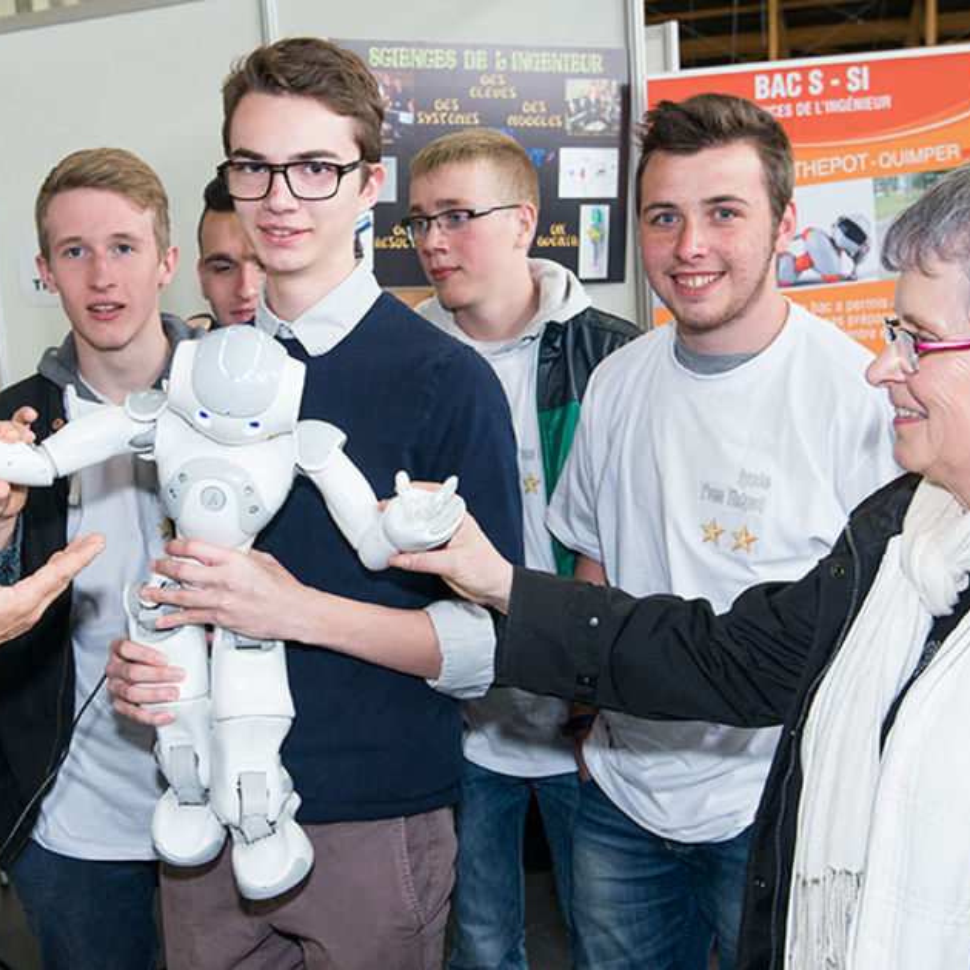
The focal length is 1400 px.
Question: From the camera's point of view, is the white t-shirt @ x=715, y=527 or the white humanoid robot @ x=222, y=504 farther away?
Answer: The white t-shirt, I'd say.

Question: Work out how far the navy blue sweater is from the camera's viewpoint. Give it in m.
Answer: About 1.40 m from the camera.

